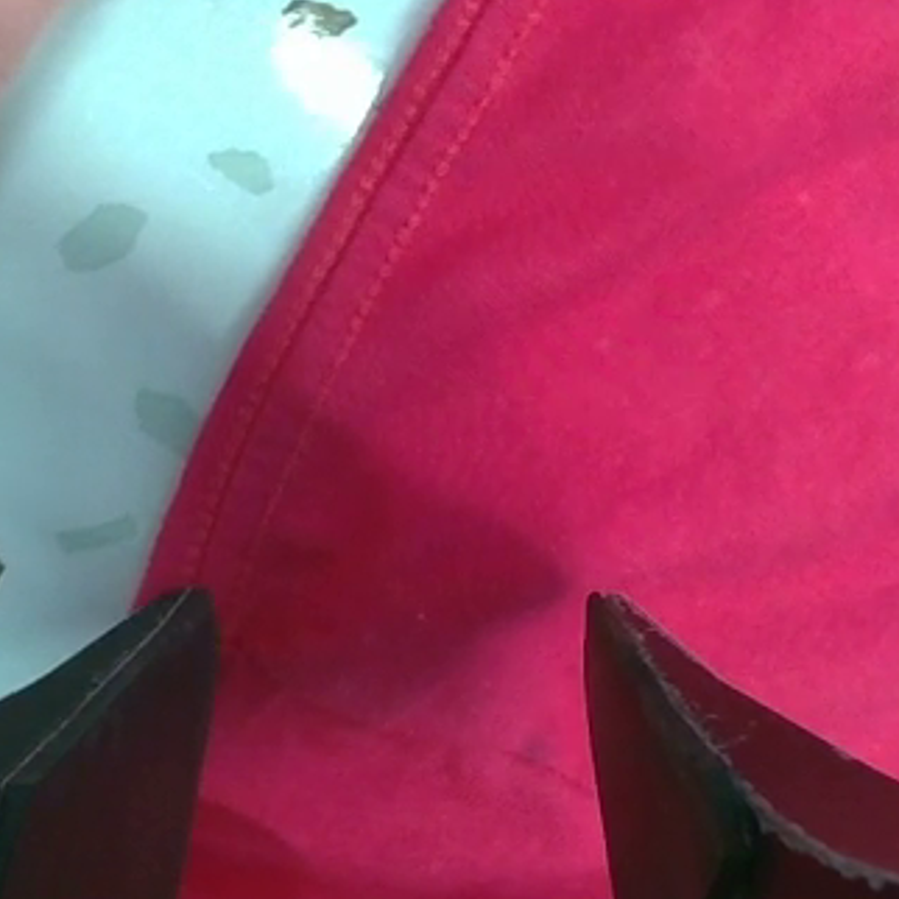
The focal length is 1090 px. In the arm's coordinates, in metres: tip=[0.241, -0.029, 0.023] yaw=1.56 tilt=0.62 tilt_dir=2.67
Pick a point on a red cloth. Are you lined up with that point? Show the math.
Red cloth: pixel (813, 266)
Spot straight below the gripper: (369, 572)
Offset right in the image ~ 0.073 m
Offset up in the image ~ 0.042 m
Image right, in the arm's axes = (cos(yaw), sin(yaw)) = (cos(1.56), sin(1.56)) = (0.011, 1.000)
Image up, in the arm's axes = (-sin(yaw), cos(yaw)) = (-1.000, 0.011)
Move = offset right * image right + offset up * image up = 0.073 * (0.011, 1.000) + 0.042 * (-1.000, 0.011) = (-0.041, 0.073) m
Target = tip + move = (0.241, -0.029) + (-0.041, 0.073) = (0.200, 0.044) m
Length of the move = sqrt((-0.041)**2 + 0.073**2) = 0.084 m
Lined up (within 0.02 m)? 0.084 >= 0.02, so no
